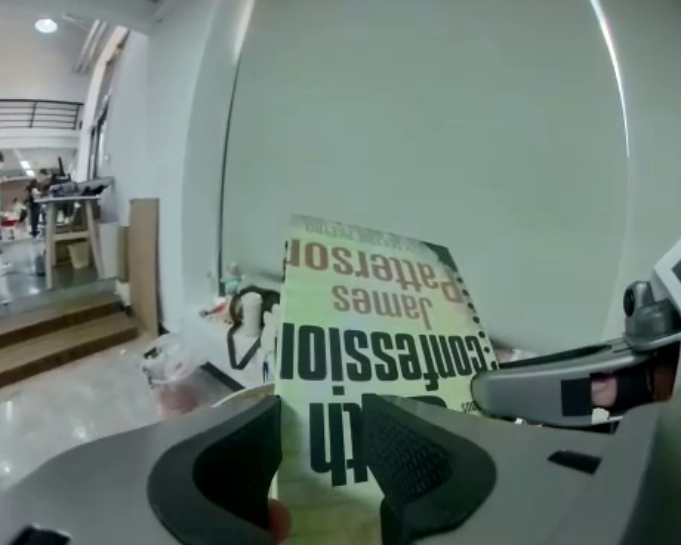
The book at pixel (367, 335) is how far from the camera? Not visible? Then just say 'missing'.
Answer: ~12.5 cm
